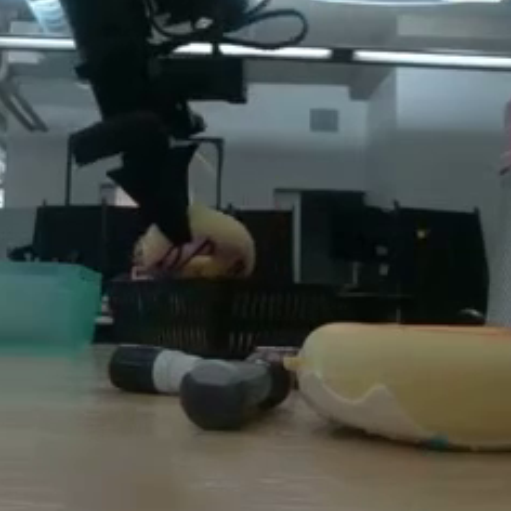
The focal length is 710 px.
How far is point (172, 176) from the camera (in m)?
0.50
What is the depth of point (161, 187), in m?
0.51
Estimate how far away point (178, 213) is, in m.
0.52
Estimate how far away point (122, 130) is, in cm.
42.9
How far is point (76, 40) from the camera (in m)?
0.50
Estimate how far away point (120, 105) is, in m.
0.49
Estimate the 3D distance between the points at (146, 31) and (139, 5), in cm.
1.9
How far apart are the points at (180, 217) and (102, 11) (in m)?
0.15
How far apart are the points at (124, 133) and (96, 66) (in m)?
0.09
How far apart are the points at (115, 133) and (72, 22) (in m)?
0.12
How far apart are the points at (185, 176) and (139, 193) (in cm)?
4.2
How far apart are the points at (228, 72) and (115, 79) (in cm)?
7.8
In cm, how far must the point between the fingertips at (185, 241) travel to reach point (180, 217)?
2.3
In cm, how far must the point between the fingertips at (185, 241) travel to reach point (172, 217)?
2.4
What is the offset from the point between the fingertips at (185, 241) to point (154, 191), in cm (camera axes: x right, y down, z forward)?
-2.1, -3.6, -1.9
